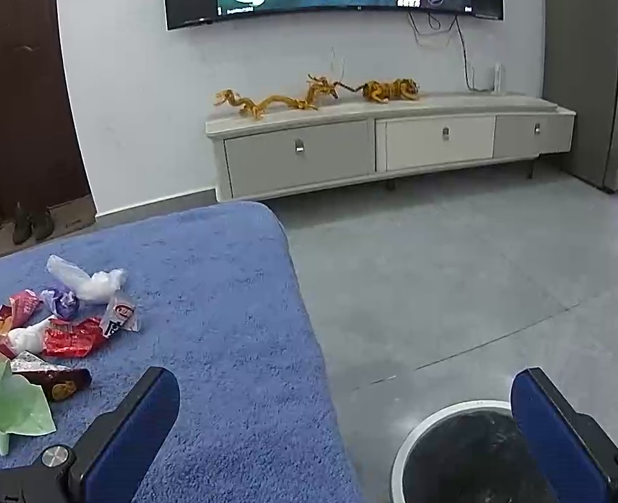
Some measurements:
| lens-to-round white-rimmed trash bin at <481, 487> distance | 51 centimetres. |
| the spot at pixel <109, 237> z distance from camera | 55 centimetres. |
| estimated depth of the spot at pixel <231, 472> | 23 centimetres. |
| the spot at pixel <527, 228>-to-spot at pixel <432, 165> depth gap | 25 centimetres. |
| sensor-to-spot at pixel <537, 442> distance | 8 centimetres. |
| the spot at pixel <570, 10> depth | 146 centimetres. |
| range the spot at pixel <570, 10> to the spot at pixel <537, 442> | 232 centimetres. |
